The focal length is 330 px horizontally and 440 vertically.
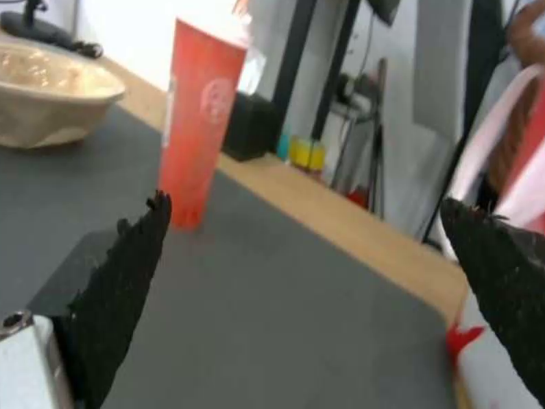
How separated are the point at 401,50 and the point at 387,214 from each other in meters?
0.964

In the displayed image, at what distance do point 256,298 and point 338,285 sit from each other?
0.146 meters

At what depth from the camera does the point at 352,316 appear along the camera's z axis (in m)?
0.433

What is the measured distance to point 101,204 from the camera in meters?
0.416

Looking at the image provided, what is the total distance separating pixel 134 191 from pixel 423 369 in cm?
41.8

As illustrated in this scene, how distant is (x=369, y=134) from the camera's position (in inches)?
101.18

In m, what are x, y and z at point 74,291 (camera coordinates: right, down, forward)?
(-0.046, 0.015, 0.078)

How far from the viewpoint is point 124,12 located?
0.937 metres

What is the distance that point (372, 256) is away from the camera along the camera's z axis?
59.8 cm

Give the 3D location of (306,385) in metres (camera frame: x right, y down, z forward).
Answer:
(0.033, 0.130, 0.318)

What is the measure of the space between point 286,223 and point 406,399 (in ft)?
0.908

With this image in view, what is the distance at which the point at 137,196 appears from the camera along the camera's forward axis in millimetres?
460

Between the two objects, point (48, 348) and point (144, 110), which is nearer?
point (48, 348)

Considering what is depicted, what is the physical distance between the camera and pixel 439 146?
2.494m

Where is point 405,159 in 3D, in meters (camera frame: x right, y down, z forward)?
(1.050, -0.266, 2.591)

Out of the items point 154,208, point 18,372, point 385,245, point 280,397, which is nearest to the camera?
point 18,372

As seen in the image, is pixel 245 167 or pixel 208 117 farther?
pixel 245 167

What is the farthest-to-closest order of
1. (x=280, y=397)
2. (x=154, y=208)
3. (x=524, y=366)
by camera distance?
(x=280, y=397), (x=154, y=208), (x=524, y=366)

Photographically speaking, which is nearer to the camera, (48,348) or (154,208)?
(48,348)

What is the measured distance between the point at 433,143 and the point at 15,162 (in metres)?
2.617

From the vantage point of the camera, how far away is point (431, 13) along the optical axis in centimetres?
156.5

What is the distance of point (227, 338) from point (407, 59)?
255.9 centimetres

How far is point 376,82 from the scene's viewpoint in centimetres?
242.2
